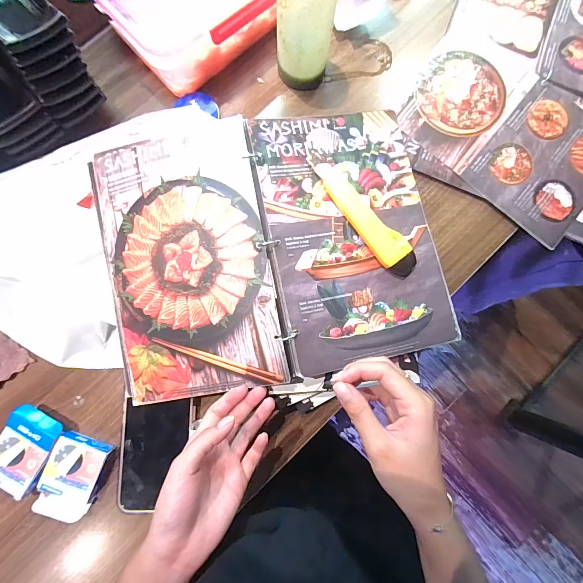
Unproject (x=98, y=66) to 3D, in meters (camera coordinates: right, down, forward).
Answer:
(-0.274, -0.320, 0.462)

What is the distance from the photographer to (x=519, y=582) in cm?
119.0

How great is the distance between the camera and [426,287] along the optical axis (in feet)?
1.238

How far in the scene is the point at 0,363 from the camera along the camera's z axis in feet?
1.293

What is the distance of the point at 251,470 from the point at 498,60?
61.9cm

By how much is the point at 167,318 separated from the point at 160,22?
33.6cm

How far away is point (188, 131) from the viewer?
383 millimetres

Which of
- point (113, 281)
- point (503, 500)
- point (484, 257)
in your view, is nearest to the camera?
point (113, 281)

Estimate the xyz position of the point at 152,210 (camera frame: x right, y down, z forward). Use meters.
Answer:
(-0.159, -0.093, 0.372)

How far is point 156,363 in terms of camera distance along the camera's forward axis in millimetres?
367

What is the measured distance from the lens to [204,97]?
17.46 inches

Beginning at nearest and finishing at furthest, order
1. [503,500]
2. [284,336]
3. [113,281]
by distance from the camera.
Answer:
[284,336] < [113,281] < [503,500]

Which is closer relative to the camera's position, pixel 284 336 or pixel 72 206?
pixel 284 336

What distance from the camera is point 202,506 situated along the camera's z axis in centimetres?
28.6

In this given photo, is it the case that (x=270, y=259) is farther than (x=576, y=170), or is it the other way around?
(x=576, y=170)

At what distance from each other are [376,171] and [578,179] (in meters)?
0.283

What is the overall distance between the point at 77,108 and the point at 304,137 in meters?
0.292

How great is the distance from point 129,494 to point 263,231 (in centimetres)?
33.6

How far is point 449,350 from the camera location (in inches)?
50.19

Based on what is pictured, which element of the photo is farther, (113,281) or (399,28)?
(399,28)

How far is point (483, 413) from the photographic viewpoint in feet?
4.162

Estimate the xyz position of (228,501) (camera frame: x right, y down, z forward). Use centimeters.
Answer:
(-5.8, 19.1, 29.6)

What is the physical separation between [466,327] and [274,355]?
4.127 feet
